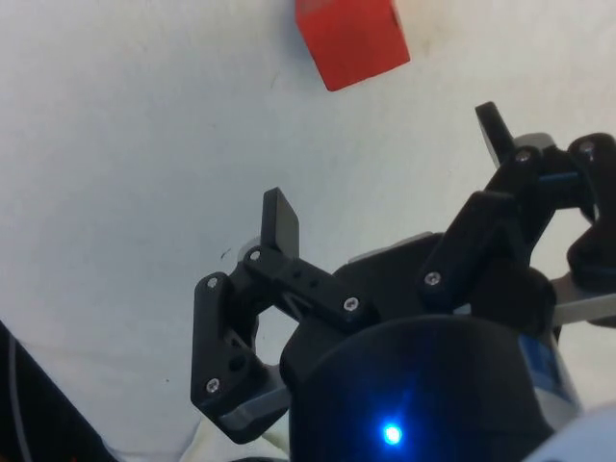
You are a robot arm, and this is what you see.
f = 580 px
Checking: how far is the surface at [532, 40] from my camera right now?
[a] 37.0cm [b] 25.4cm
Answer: a
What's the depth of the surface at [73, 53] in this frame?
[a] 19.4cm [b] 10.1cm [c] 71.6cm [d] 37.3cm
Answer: d
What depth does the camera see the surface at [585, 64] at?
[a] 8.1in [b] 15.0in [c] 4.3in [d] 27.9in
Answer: b
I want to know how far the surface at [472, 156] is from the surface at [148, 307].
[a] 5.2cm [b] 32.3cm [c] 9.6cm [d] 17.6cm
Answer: b
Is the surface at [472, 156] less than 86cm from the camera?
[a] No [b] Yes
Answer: b
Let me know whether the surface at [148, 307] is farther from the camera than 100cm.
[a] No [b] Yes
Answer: a
